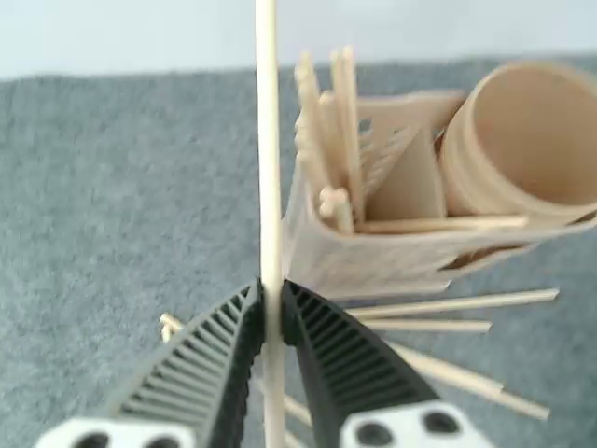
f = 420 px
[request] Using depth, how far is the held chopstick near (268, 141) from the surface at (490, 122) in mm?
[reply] 156
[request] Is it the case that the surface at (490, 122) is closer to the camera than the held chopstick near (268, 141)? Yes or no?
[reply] no
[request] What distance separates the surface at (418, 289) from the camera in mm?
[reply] 341
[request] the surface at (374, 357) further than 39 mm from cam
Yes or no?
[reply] yes
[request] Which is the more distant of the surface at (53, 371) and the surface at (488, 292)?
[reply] surface at (488, 292)
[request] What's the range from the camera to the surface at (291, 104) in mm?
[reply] 387
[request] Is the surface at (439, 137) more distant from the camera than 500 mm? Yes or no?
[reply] no
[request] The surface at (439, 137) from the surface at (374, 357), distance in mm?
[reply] 161
